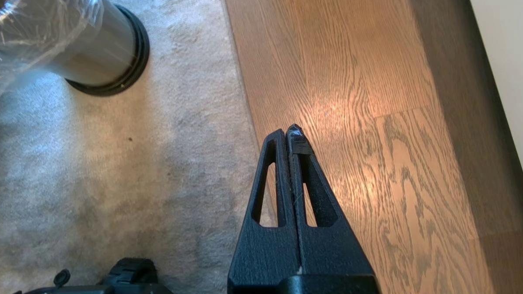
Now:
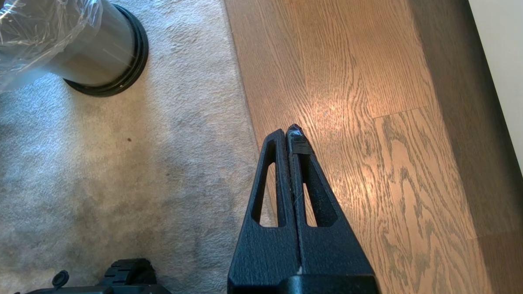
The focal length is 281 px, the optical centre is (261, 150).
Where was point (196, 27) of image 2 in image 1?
[196, 27]
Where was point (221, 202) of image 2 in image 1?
[222, 202]
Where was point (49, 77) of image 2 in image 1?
[51, 77]
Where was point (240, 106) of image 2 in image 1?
[241, 106]
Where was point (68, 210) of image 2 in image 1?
[69, 210]
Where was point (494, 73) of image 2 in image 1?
[496, 72]
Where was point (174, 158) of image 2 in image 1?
[175, 158]
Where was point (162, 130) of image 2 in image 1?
[162, 130]
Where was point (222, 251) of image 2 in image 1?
[223, 251]
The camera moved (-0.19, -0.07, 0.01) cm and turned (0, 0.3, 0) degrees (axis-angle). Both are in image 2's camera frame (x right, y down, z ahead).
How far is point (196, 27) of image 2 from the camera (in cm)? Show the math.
In image 1: (196, 27)
Lens distortion: small
With the camera's turn undone = (196, 27) rotated by (0, -0.3, 0) degrees = (194, 27)
Parallax in x = 194 - 196 = -2 px, too small to triangulate
Depth by eye ≈ 67.0 cm
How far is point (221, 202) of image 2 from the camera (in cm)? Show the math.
In image 1: (222, 202)
Lens distortion: small
With the camera's turn undone = (222, 202) rotated by (0, -0.3, 0) degrees = (220, 202)
Parallax in x = 220 - 221 = -1 px, too small to triangulate
Depth by eye ≈ 64.5 cm
